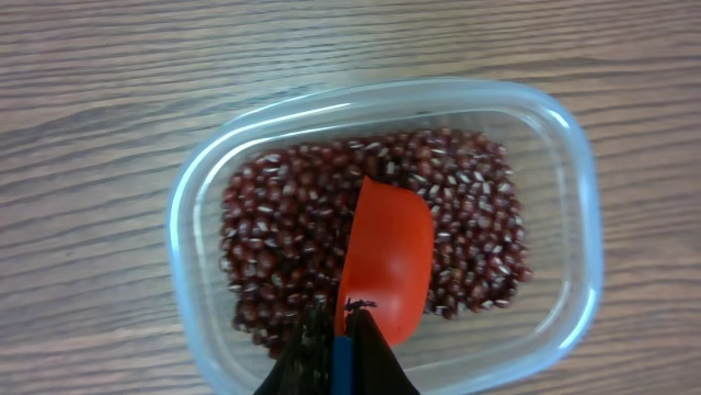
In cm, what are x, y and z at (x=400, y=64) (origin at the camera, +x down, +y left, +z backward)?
(-7.2, -2.9, -19.4)

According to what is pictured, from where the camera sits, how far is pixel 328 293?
15.1cm

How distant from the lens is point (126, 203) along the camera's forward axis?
0.187 meters

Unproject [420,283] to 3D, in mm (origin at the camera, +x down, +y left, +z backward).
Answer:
(31, -26, -127)

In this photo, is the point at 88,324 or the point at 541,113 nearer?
the point at 541,113

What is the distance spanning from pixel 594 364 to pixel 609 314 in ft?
0.110

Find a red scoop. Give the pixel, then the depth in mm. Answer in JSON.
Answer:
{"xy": [390, 258], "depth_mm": 123}

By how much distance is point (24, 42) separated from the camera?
0.575 feet

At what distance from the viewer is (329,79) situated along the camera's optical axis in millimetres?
191

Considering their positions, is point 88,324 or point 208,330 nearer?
point 208,330

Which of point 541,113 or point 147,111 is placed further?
point 147,111

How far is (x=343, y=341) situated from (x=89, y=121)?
0.603 feet

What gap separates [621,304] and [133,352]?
292 millimetres

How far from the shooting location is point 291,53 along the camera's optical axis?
0.188 meters

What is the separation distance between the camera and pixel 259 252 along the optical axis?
147 mm

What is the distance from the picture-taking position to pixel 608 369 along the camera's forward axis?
0.735ft

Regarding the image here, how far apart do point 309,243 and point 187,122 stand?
0.097m

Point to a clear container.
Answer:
[187,198]

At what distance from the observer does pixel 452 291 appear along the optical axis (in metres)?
0.169
